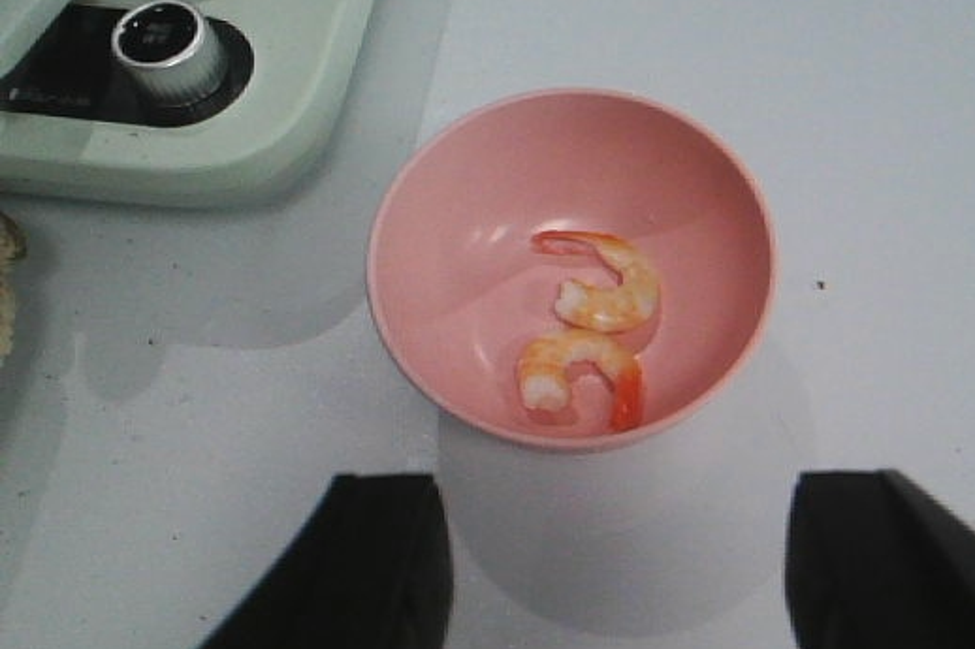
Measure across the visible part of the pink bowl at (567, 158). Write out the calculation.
True span ≈ 13.3 cm
Edge pixels: (367, 269), (774, 269)
Span in the image = 774 - 367 = 407 px
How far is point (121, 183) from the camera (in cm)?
33.0
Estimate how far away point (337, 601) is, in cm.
9.0
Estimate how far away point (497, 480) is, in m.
0.334
